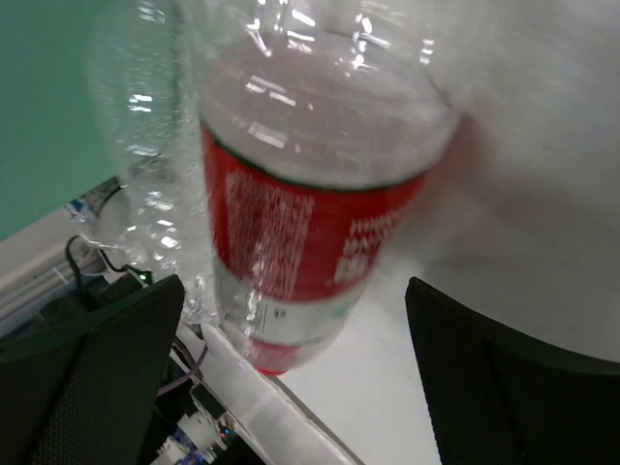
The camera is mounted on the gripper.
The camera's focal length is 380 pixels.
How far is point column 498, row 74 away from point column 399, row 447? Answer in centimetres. about 27.1 cm
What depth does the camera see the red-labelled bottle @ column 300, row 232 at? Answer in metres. about 0.098 m
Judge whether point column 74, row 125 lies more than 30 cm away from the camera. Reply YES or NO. NO
